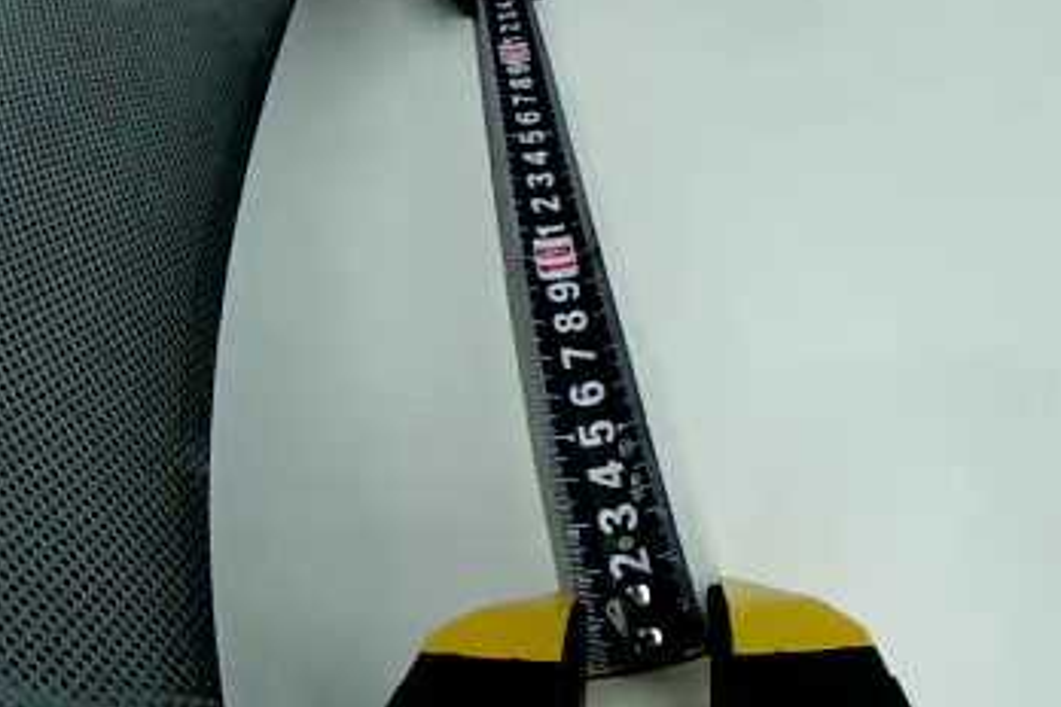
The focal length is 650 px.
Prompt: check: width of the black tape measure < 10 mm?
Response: No.

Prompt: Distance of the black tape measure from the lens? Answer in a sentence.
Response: Along the camera's viewing axis, the black tape measure is 128 mm out.

